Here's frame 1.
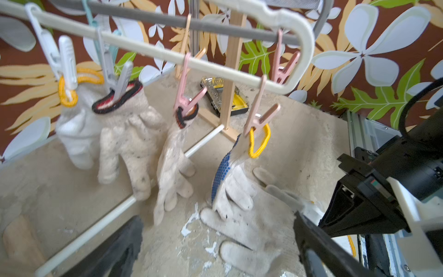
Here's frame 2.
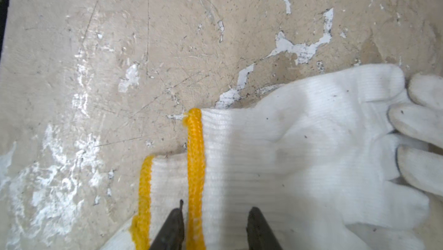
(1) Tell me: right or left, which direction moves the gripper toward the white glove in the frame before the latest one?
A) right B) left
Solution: B
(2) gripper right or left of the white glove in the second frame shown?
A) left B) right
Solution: A
